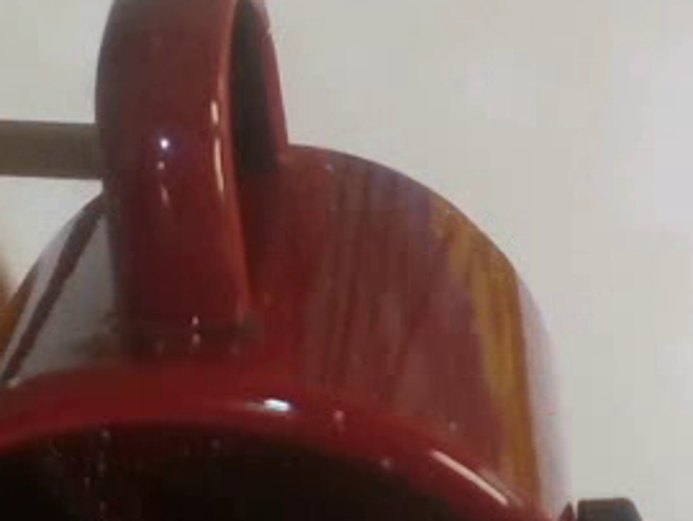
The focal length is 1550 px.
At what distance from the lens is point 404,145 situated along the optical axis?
0.489m

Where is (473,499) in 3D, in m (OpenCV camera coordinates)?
(0.011, 0.021, 0.134)

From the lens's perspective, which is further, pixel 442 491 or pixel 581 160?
pixel 581 160

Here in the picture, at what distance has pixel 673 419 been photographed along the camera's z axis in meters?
0.484

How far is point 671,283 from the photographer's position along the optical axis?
506 millimetres

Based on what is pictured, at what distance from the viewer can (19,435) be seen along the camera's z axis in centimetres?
13.0

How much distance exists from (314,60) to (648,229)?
122 millimetres

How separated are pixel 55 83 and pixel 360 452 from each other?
0.339 metres

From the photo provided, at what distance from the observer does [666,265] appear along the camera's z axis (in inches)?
19.99

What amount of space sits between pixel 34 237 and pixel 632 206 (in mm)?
199

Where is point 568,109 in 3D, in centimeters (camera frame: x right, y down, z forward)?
(7.3, -5.0, 52.0)

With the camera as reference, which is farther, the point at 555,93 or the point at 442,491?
the point at 555,93

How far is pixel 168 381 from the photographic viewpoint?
5.07 inches

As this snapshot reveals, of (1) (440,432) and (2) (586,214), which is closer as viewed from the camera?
(1) (440,432)

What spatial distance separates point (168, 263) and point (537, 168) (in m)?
0.380

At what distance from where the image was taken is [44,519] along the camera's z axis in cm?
20.6

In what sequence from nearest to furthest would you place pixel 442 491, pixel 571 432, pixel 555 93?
1. pixel 442 491
2. pixel 571 432
3. pixel 555 93

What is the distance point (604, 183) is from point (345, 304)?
1.226 feet

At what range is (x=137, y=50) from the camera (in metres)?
0.141

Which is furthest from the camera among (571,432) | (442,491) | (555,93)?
(555,93)

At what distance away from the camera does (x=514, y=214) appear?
494 millimetres

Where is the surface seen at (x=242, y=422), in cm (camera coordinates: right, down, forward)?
(-0.9, 1.3, 12.7)

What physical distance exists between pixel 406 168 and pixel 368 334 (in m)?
0.343
